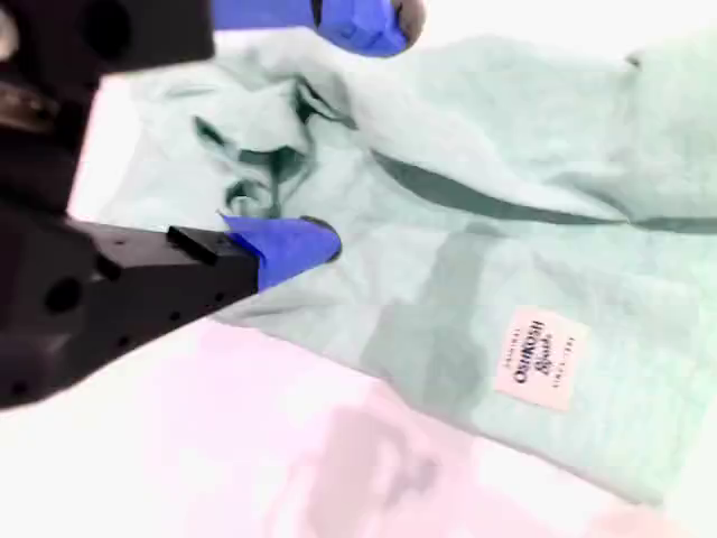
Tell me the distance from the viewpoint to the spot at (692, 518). About 11 centimetres.
